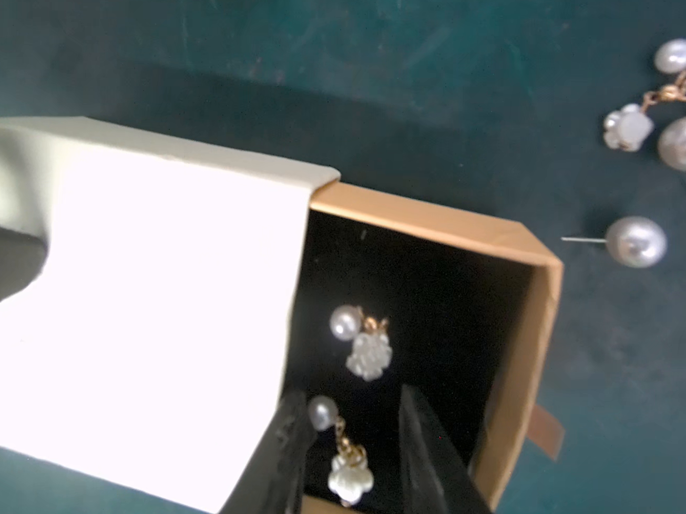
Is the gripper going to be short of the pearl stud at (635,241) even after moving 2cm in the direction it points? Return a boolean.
true
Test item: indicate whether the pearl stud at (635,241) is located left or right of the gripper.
Right, I think.
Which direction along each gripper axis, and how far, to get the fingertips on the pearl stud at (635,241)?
Go 9.3cm to the right, 3.1cm up and 3.4cm forward.
